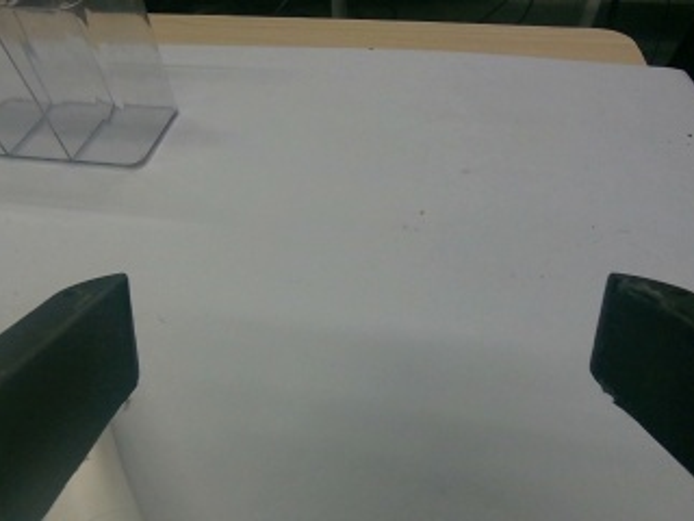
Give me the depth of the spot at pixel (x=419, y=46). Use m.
0.368
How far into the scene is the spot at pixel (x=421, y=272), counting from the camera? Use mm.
211
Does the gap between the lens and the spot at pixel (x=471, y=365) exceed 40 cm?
No.
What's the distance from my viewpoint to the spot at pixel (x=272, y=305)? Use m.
0.202
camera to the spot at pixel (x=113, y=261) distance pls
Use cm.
21.8
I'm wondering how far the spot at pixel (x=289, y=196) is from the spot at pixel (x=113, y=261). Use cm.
9.2
